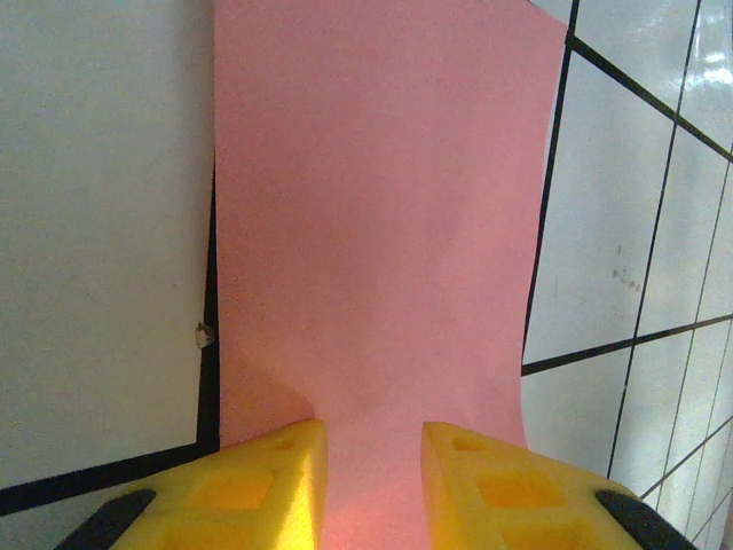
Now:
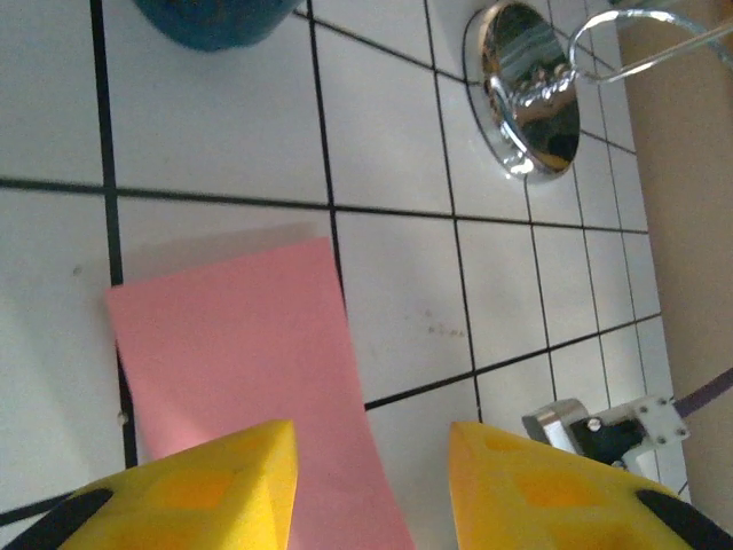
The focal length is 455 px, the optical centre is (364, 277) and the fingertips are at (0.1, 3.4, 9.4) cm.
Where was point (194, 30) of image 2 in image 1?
out of view
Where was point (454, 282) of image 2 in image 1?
[651, 217]
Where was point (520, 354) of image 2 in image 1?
[672, 327]
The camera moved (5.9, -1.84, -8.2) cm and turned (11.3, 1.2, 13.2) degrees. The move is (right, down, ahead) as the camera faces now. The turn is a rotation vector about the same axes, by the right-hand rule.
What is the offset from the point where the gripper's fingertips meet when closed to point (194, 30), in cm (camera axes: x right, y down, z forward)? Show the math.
Match in image 1: out of view, so can't triangulate
Depth ≈ 16.9 cm
Right of the camera ≈ -6.4 cm
Down from the camera ≈ -9.3 cm
From the fingertips = (right, down, depth) − fingertips = (-6.4, -9.3, 16.9) − (0.1, 3.4, 9.4) = (-6.5, -12.7, 7.5) cm
If I closed now, would that point be between the fingertips? no
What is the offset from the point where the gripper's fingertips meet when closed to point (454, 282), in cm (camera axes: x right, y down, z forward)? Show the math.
Match in image 1: (651, 217)
Lens distortion: small
Without the rotation = (651, 217) rotated by (-11.3, -1.2, -13.2) degrees = (622, 246)
Disparity in x = 622 − 454 = 168 px
Pixels from centre = 622 − 364 = 258 px
Depth = (focal length × move right − pixels from centre × move ahead) / disparity = (455 × 5.9 − 258 × (-8.2)) / 168 = (2684.5 − (-2115.6)) / 168 = 4800.1 / 168 = 28.6 cm
Right of the camera = (x − centre x) × depth / focal length = (454 − 364) × 28.6 / 455 = 5.7 cm
Down from the camera = (y − centre y) × depth / focal length = (282 − 277) × 28.6 / 455 = 0.3 cm
From the fingertips = (right, down, depth) − fingertips = (5.7, 0.3, 28.6) − (0.1, 3.4, 9.4) = (5.6, -3.1, 19.2) cm
If I closed now, would that point be between the fingertips? no
